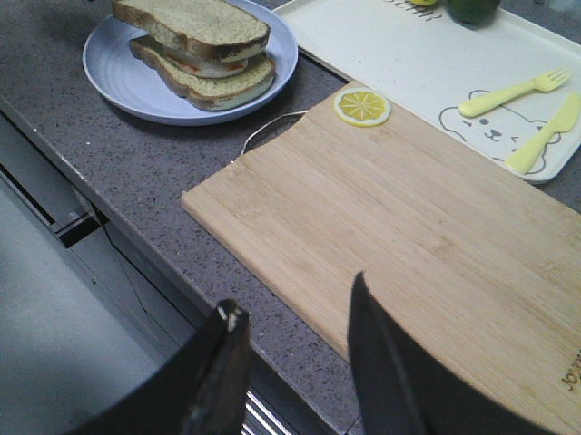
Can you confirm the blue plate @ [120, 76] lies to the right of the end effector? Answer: nope
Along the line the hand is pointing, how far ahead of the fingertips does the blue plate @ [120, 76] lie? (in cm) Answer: roughly 40.5 cm
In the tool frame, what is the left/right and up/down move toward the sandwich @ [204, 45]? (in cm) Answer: 8.4 cm left / 6.5 cm up
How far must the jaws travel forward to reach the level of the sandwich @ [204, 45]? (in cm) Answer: roughly 35.2 cm
